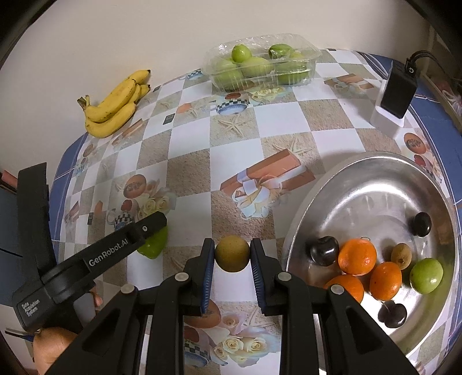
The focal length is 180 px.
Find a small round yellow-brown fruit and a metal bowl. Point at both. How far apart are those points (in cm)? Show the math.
Small round yellow-brown fruit: at (232, 255), depth ≈ 11.0 cm
Metal bowl: at (375, 179), depth ≈ 13.9 cm
Difference across the image ≈ 16.2 cm
Depth difference = 13.9 − 11.0 = 2.9 cm
Distance = √(difference across the image² + depth difference²) = √(16.2² + 2.9²) = 16.5 cm
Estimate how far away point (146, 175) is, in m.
0.242
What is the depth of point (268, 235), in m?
0.167
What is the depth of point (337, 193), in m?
0.146
